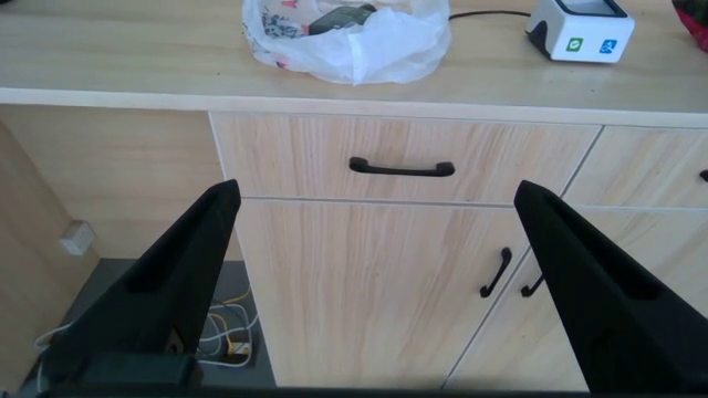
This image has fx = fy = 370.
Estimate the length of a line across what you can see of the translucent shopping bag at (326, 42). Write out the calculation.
True size ~ 24.2 cm
Opposite edges: (248, 42), (449, 42)
Size in the image = 449 - 248 = 201 px
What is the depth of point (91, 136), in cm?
97.8
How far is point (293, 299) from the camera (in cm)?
67.4
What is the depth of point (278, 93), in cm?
40.3
